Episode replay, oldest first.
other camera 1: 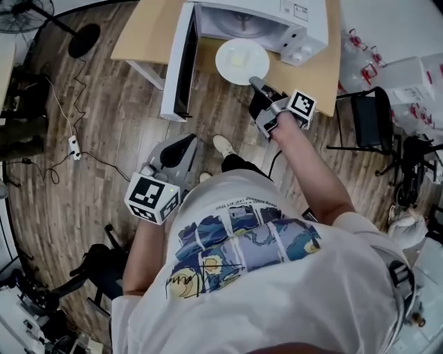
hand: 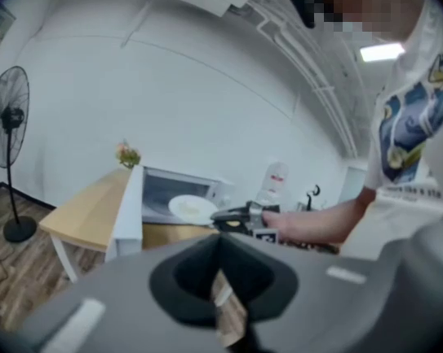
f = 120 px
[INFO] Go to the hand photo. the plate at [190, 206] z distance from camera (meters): 0.35
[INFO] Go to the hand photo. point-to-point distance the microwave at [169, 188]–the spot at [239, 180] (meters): 1.05
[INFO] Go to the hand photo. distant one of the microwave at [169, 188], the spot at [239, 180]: spot at [239, 180]
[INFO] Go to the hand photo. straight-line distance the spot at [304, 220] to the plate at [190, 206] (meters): 0.30
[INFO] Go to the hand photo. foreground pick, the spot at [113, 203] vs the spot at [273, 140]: spot at [113, 203]
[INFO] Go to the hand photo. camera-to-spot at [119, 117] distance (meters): 0.87
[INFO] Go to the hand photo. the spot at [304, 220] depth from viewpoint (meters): 0.24
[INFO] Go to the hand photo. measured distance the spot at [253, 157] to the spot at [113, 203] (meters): 1.55
